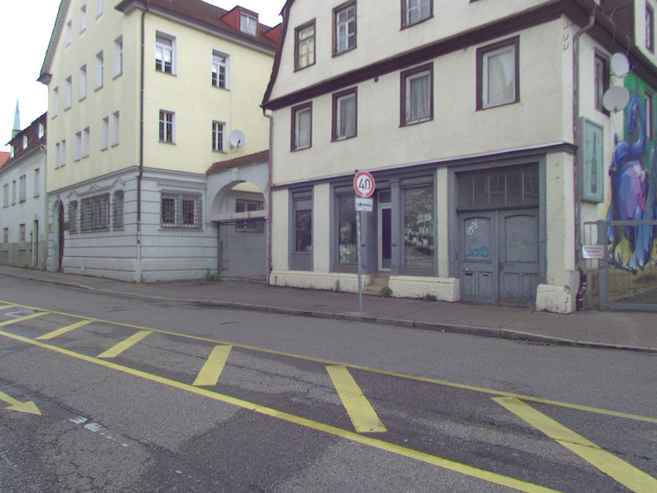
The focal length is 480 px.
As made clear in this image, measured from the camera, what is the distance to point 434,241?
1329cm

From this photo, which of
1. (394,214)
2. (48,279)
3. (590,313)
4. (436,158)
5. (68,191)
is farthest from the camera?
(68,191)

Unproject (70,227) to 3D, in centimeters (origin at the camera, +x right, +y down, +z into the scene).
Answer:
(-1333, -95, 2374)

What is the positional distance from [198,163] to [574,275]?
1509 cm

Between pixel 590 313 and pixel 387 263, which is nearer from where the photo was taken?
pixel 590 313

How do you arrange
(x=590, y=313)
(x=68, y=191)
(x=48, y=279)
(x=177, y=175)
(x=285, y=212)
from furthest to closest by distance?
(x=68, y=191)
(x=48, y=279)
(x=177, y=175)
(x=285, y=212)
(x=590, y=313)

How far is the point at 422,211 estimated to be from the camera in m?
13.6

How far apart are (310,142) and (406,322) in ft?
28.2

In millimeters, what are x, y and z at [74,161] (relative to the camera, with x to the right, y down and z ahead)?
(-12754, -4160, 23057)

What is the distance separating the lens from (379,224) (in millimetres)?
14949

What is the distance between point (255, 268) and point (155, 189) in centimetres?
608

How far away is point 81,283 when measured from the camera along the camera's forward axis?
18.9m

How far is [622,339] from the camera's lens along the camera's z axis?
326 inches

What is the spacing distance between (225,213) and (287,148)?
5.91 metres

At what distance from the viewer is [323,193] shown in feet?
51.6

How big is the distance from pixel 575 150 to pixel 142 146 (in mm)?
14932

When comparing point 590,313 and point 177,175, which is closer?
point 590,313

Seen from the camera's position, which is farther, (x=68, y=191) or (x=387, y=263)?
(x=68, y=191)

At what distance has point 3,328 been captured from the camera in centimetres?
831

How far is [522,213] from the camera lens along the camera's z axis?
38.4 ft

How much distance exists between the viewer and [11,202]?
33.3 meters

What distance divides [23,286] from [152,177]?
6.90 meters

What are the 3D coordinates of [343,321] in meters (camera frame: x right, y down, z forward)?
(0.31, 1.60, 10.61)
